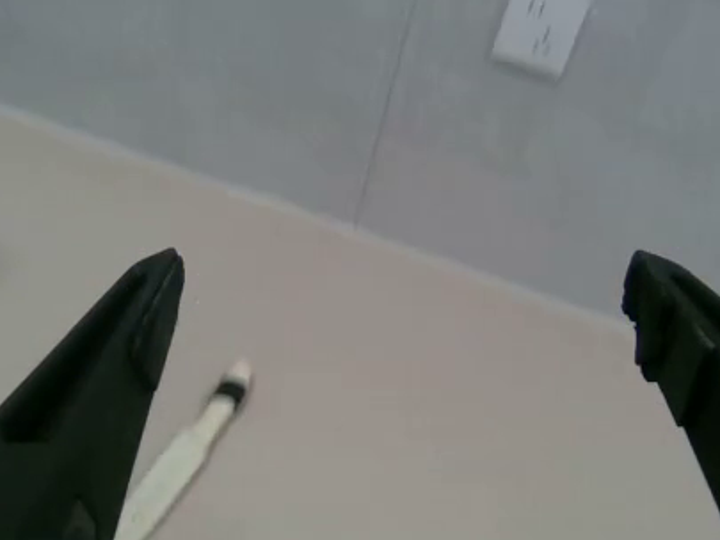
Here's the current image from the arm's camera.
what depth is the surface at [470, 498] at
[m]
0.45 m.
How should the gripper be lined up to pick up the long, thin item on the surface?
Close the fingers across its narrow width
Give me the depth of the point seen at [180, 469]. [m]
0.39 m.
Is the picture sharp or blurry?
Somewhat blurry
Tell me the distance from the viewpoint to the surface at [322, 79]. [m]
0.72 m.
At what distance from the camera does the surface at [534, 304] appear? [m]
0.74 m.
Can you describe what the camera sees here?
A pale, plain surface meets a grey wall or panel that has a white power outlet near the top. A slim, whitish object with a black band near its tip lies at the lower left, running out of the frame. Dark gripper fingers show at the left and right edges.
